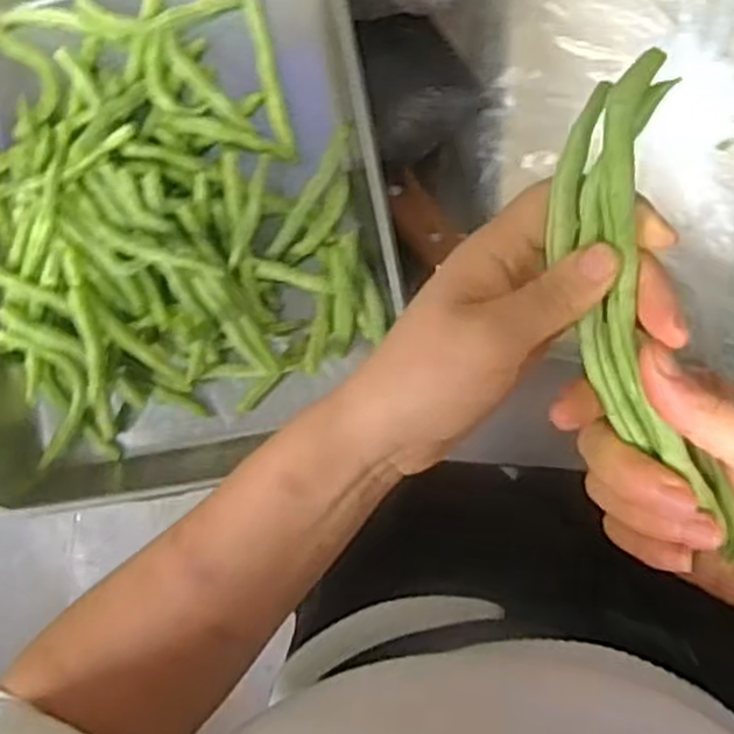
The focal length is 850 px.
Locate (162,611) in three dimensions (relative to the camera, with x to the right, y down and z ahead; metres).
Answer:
(-0.087, 0.103, 0.366)

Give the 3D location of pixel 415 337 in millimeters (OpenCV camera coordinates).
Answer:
(18, -11, 321)

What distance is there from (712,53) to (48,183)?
400 millimetres

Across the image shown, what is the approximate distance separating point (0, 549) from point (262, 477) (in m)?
1.176

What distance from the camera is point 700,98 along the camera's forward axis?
48.5 cm

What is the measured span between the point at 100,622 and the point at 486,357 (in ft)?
0.662

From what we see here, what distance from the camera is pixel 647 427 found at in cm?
33.0

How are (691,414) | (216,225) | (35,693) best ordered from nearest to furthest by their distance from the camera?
1. (691,414)
2. (35,693)
3. (216,225)

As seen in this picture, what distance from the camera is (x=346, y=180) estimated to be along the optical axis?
0.529 meters

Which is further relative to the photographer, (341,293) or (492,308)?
(341,293)

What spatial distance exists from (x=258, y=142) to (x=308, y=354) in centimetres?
13.8

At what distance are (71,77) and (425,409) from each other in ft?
1.208

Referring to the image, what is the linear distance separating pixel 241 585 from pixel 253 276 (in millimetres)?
210

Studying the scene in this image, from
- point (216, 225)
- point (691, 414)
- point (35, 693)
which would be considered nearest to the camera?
point (691, 414)

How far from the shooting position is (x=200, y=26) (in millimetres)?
533

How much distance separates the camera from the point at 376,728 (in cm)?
28.2

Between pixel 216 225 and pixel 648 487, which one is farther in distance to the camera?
pixel 216 225

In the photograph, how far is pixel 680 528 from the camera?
32.6 centimetres

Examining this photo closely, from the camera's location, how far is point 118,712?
369 mm

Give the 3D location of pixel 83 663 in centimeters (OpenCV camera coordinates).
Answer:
(-12.0, 12.5, 36.5)

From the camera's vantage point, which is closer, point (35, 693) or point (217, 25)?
point (35, 693)

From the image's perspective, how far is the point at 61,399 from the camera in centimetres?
55.0

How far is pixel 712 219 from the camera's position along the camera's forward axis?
50.0 cm
